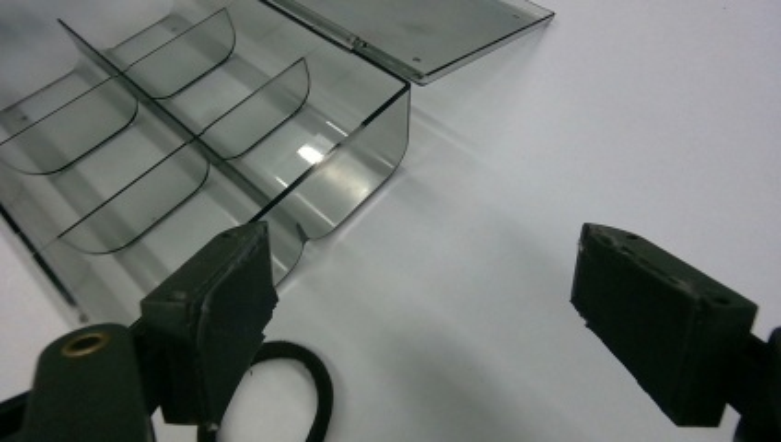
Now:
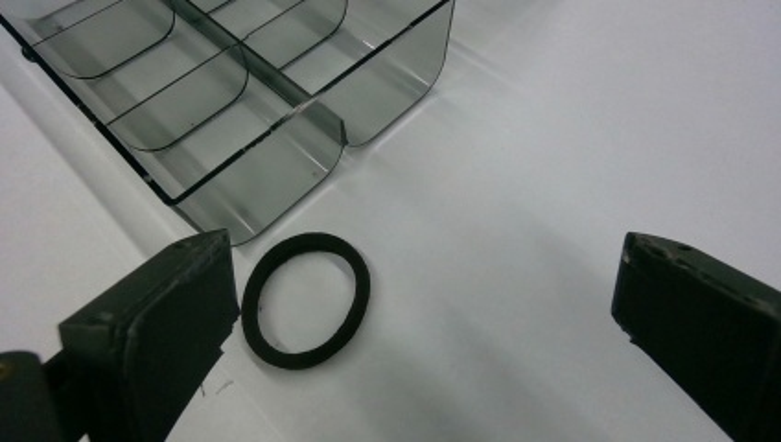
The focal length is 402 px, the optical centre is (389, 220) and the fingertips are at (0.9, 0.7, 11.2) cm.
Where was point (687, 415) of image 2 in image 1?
out of view
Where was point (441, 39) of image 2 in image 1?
[401, 127]
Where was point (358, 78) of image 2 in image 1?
[319, 173]
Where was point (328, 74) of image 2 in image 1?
[291, 154]
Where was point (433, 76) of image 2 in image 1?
[398, 157]
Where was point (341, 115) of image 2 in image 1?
[300, 216]
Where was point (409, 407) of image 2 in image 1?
out of view
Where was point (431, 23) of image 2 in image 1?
[388, 116]
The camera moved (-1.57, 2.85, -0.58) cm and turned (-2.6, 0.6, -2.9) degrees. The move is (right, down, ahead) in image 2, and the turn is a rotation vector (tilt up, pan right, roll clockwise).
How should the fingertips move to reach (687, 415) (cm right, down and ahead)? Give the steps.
In image 1: out of view, so can't triangulate
Depth by eye: about 12.4 cm
Right of the camera = (x - centre x) * depth / focal length = (687 - 389) * 12.4 / 402 = 9.2 cm
Down from the camera = (y - centre y) * depth / focal length = (415 - 220) * 12.4 / 402 = 6.0 cm
From the fingertips = (right, down, depth) - fingertips = (9.2, 6.0, 12.4) - (0.9, 0.7, 11.2) = (8.3, 5.3, 1.2) cm
Would closing now pinch that exact spot? no
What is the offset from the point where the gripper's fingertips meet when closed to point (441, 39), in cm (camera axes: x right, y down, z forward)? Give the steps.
In image 1: (401, 127)
Lens distortion: small
Corrected for the turn = (401, 127) rotated by (2.6, -0.6, 2.9) degrees = (402, 108)
Disparity in y = 108 - 39 = 69 px
Pixels from centre = 108 - 220 = -112 px
Depth = (focal length * move down - pixels from centre * move ahead) / disparity = (402 * 2.85 - (-112) * (-0.58)) / 69 = (1145.7 - 64.96) / 69 = 1080.74 / 69 = 15.7 cm
Right of the camera = (x - centre x) * depth / focal length = (441 - 389) * 15.7 / 402 = 2.0 cm
Down from the camera = (y - centre y) * depth / focal length = (39 - 220) * 15.7 / 402 = -7.1 cm
From the fingertips = (right, down, depth) - fingertips = (2.0, -7.1, 15.7) - (0.9, 0.7, 11.2) = (1.1, -7.8, 4.5) cm
Would closing now pinch that exact spot? no
